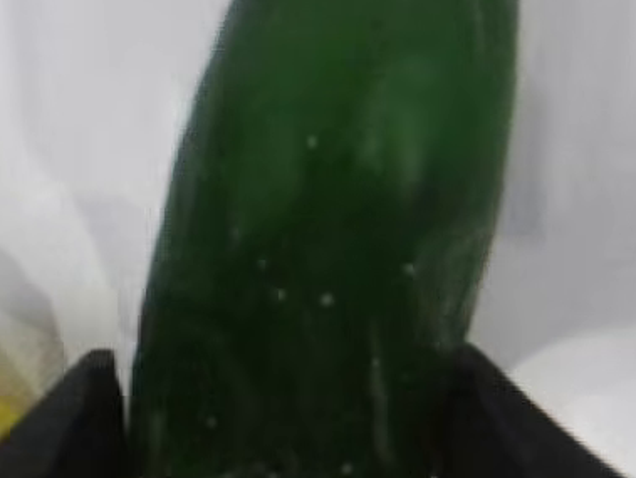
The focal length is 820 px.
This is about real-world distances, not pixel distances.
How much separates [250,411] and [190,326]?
1.2 cm

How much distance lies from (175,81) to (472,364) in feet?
0.198

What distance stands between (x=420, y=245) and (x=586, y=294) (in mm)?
41

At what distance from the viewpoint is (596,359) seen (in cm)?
12.5

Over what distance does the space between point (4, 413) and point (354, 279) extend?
8.4 cm

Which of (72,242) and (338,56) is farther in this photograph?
(72,242)

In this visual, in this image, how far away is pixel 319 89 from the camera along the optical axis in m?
0.087

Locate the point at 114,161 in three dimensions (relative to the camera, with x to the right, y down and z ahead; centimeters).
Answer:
(-3.3, -1.2, 13.1)

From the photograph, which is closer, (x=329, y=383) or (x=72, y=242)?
(x=329, y=383)

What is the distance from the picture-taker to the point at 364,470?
0.097 m

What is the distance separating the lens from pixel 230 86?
9.0 centimetres

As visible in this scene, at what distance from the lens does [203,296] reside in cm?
9.3

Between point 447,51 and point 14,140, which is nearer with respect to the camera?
point 447,51

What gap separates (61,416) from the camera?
0.094 m

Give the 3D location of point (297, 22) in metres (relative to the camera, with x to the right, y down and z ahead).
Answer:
(-0.002, -0.023, 0.087)

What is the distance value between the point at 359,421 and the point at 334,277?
0.058 feet

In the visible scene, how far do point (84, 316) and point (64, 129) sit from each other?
3.2 cm

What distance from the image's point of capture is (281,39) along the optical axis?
0.088 meters

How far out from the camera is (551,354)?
0.126 meters

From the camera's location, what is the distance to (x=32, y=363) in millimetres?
146

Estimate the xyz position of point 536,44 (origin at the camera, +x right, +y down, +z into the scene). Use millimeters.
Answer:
(29, -26, 113)
